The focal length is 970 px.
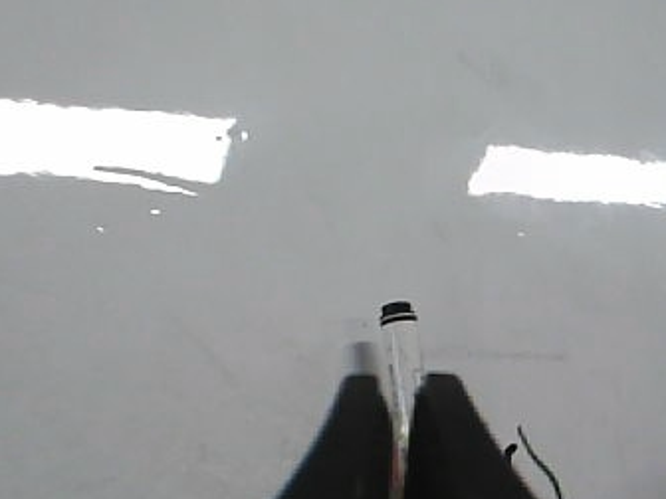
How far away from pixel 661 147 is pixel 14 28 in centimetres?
41.1

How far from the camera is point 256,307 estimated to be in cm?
39.1

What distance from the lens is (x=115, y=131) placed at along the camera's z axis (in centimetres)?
37.9

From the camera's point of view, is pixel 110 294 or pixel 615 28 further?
pixel 615 28

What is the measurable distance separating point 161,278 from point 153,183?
3.8 cm

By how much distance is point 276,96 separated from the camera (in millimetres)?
433

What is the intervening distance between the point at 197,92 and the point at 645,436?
0.942 ft

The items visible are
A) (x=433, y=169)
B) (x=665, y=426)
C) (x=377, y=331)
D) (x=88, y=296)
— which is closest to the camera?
(x=88, y=296)

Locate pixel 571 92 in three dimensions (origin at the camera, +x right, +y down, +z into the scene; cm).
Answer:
(14.4, -9.5, 57.7)

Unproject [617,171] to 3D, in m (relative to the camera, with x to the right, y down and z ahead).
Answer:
(0.171, -0.047, 0.575)

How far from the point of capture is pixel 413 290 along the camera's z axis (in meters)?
0.444

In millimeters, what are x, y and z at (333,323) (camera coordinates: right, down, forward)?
(1, 31, 411)

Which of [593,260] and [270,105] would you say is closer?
[270,105]

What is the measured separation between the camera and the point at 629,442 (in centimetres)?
49.6

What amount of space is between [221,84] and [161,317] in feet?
0.357

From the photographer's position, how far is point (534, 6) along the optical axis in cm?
58.3

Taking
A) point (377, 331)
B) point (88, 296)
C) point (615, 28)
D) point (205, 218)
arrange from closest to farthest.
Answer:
1. point (88, 296)
2. point (205, 218)
3. point (377, 331)
4. point (615, 28)

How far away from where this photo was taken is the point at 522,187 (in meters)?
0.516

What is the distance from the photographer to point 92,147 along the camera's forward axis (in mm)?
371

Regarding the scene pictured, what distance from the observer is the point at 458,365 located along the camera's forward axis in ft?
1.460

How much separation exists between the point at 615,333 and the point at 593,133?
12.6 centimetres

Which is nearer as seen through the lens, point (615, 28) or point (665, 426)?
point (665, 426)

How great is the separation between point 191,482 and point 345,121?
181 millimetres
